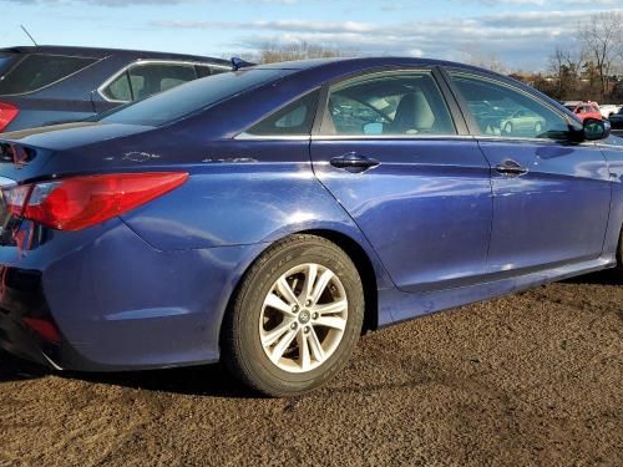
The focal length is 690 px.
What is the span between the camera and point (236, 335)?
118 inches

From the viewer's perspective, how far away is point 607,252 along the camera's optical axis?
186 inches

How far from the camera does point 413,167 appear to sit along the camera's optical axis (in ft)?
11.6

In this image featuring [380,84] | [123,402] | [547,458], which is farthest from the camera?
[380,84]

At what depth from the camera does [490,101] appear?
4175mm

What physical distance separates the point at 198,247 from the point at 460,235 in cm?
152

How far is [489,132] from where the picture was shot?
13.2 ft

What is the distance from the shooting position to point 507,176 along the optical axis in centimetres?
395

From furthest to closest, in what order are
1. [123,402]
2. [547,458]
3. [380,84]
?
[380,84]
[123,402]
[547,458]

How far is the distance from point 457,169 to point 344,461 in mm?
1734

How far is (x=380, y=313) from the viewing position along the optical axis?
11.5ft

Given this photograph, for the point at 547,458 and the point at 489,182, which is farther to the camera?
the point at 489,182

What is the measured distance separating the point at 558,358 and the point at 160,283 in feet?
7.09

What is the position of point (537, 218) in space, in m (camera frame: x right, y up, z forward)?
(1.34, 0.09, 4.11)

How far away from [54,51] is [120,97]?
692 millimetres

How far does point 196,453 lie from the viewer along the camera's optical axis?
2734 mm

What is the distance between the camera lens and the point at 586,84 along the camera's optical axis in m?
74.5

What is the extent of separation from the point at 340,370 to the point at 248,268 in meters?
0.79

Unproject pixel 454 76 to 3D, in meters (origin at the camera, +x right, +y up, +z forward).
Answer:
(0.84, 0.92, 4.03)

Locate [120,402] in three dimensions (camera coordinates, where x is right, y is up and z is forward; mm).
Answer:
(-862, -763, 3171)

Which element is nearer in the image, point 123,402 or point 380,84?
point 123,402

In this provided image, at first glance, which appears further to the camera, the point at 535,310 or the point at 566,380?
the point at 535,310

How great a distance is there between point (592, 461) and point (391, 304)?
3.92 feet
